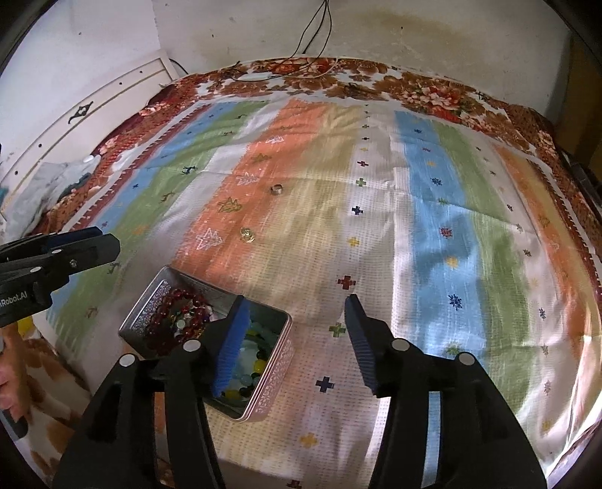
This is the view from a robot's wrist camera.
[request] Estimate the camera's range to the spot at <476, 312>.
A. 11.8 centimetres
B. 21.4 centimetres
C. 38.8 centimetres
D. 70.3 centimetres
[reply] B
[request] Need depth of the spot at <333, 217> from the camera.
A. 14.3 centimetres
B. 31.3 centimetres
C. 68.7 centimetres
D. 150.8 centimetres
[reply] B
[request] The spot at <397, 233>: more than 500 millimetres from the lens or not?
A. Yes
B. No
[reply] B
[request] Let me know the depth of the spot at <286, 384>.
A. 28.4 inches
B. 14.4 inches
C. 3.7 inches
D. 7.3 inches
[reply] D
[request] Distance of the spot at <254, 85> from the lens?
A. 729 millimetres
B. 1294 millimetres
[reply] A
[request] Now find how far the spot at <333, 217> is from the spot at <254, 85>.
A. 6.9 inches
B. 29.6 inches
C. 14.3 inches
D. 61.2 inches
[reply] B
